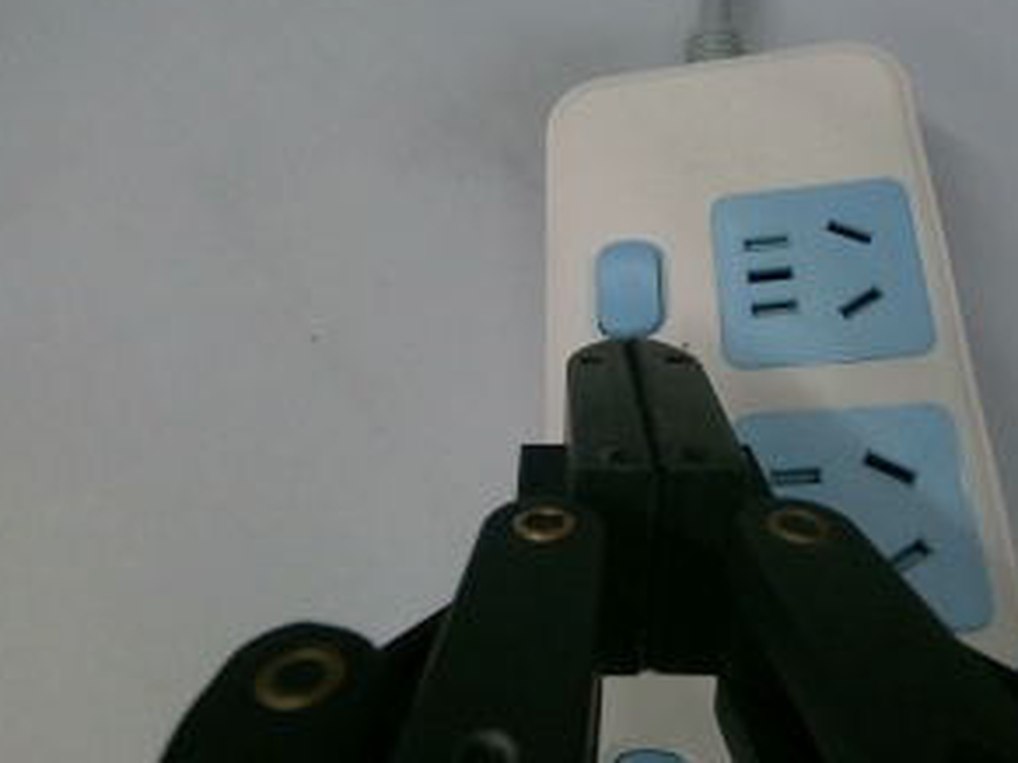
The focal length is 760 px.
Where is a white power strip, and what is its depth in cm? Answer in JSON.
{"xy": [872, 117], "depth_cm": 14.0}
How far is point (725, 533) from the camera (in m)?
0.075
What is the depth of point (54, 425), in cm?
19.2
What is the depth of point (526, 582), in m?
0.062
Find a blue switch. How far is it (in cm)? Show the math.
Pixel: (631, 292)
Edge pixels: (596, 290), (659, 290)
Size in pixels = 659 - 596 = 63 px
Actual size ≈ 1.1 cm
Depth = focal length * actual size / size in pixels = 760 * 1.1 / 63 = 13.3 cm
